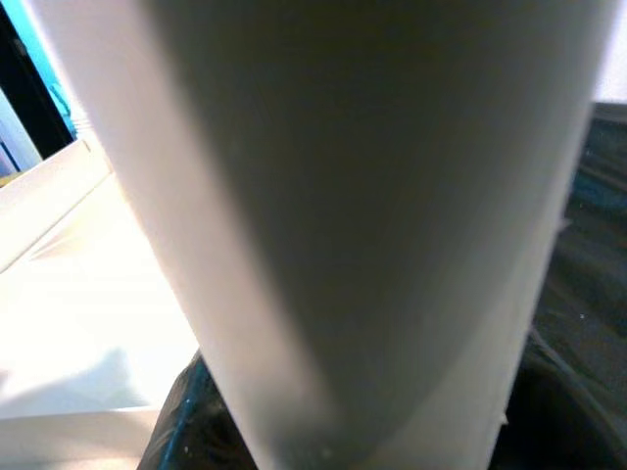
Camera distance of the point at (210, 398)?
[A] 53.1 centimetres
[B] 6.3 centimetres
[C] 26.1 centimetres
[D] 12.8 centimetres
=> B
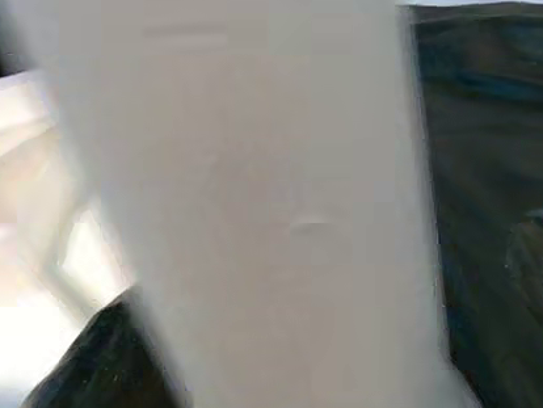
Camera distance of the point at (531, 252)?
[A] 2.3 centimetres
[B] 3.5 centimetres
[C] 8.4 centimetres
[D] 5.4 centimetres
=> C
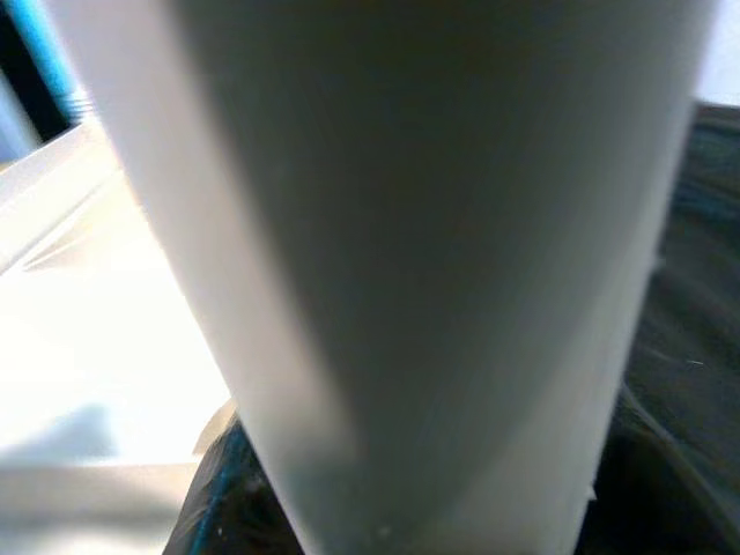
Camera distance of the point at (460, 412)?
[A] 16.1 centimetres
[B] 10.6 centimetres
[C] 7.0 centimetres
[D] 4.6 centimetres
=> D
